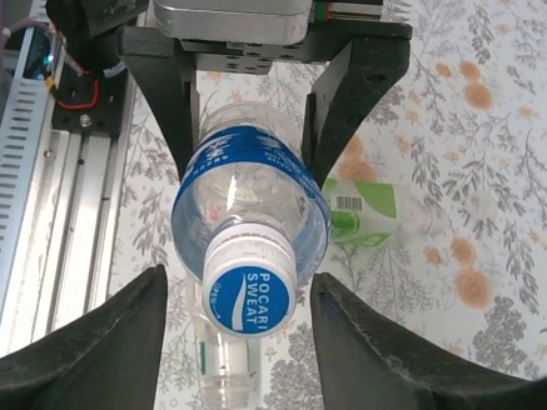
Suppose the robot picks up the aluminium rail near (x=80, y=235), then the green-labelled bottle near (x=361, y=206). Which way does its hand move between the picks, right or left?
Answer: right
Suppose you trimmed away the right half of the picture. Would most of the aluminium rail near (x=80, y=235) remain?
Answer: yes
